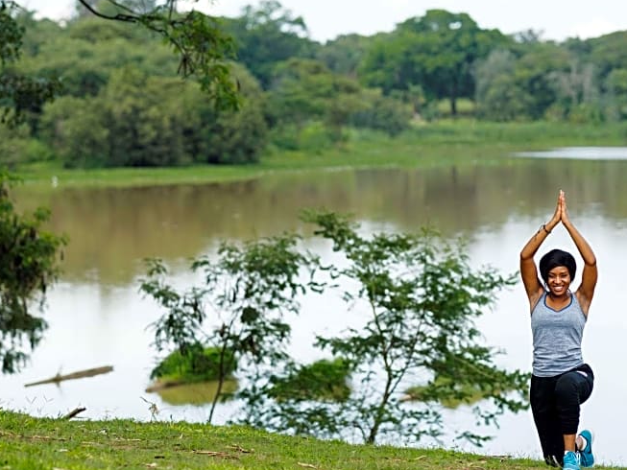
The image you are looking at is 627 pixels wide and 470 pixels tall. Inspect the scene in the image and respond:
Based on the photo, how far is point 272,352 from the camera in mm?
16683

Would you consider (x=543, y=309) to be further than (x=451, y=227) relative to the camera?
No

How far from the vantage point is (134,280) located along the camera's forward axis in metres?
29.6

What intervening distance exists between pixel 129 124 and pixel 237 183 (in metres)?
6.76

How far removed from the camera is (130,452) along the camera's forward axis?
8.11 meters

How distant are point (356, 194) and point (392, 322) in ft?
115

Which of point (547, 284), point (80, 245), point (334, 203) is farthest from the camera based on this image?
point (334, 203)

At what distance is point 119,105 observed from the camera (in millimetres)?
61491

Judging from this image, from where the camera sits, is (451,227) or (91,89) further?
(91,89)

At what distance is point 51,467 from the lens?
6512mm

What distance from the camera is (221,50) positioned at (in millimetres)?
13910

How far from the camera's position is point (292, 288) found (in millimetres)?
16518

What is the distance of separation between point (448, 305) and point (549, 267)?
8.34 m

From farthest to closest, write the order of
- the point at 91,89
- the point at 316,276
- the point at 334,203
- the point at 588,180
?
the point at 91,89, the point at 588,180, the point at 334,203, the point at 316,276

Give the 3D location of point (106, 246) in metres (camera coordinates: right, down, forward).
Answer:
(-5.67, 0.33, 36.26)

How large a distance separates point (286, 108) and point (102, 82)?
38.9 feet

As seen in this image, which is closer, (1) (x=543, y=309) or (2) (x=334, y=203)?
(1) (x=543, y=309)

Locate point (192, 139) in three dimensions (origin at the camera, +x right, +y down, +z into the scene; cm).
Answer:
(-592, -468, 6462)

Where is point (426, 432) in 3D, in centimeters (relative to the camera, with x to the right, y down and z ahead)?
(133, 231, 1545)

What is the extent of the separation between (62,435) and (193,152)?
56589mm

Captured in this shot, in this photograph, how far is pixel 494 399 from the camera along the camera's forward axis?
16145mm

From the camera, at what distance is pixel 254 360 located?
55.0ft

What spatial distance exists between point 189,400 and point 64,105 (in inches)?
1835
